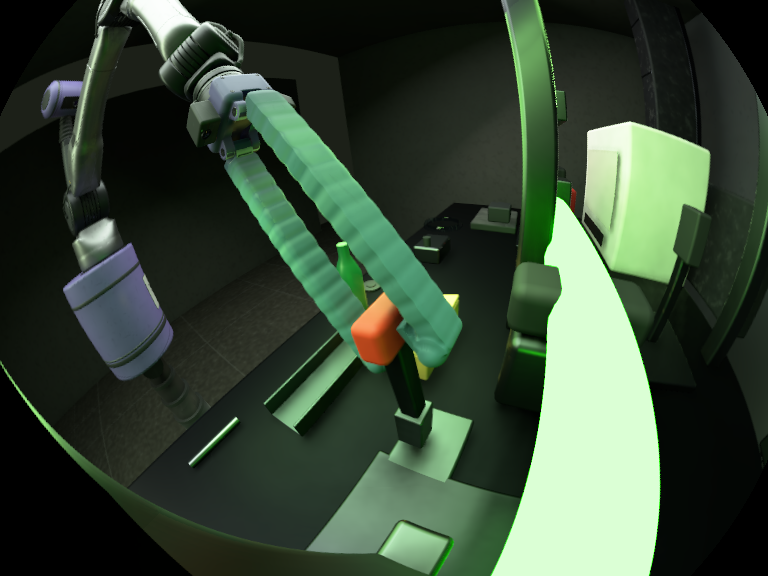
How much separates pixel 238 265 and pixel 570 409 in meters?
3.411

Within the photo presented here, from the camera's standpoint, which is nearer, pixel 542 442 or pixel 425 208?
pixel 542 442

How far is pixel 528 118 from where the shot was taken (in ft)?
0.911

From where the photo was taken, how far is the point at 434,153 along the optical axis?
7.977 feet

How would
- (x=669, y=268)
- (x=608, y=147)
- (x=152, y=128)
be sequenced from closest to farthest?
1. (x=669, y=268)
2. (x=608, y=147)
3. (x=152, y=128)

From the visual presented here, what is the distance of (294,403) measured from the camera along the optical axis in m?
0.390

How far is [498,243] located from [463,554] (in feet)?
3.047

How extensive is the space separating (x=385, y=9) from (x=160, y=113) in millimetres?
2439

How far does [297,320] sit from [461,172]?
7.101 ft

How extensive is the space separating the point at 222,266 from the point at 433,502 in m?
3.228

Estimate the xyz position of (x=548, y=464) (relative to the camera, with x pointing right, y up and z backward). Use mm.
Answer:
(99, -106, -103)

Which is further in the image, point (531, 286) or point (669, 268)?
point (669, 268)

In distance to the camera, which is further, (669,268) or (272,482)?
(669,268)

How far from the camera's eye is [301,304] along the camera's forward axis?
216.2 centimetres

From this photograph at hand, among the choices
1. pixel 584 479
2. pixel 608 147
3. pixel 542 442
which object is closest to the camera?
pixel 584 479

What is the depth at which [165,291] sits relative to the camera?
2047mm

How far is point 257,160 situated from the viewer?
0.716ft

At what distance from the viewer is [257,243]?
3069 millimetres

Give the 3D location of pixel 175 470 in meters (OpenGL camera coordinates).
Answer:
(-0.362, -0.317, -0.249)

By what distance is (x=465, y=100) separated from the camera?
6.414 ft

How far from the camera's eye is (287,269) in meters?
2.879

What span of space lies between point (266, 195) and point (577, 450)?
31.3cm

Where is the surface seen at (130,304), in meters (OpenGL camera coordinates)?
(-0.708, -0.046, -0.454)
